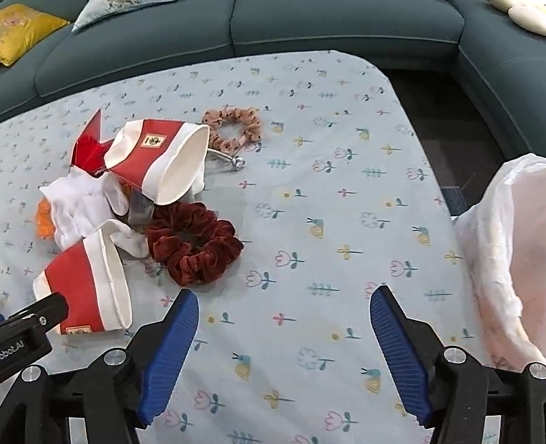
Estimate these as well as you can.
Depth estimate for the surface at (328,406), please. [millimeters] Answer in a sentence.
The surface at (328,406) lies at roughly 197 mm from the camera.

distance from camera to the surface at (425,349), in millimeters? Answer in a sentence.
The distance between the lens and the surface at (425,349) is 76 mm.

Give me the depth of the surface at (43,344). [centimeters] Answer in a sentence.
The depth of the surface at (43,344) is 11.2 cm.

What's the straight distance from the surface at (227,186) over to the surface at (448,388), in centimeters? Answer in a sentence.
In the real scene, the surface at (227,186) and the surface at (448,388) are separated by 27.6 cm, point to point.

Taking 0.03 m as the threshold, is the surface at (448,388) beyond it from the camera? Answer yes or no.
yes

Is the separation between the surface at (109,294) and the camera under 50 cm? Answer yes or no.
yes

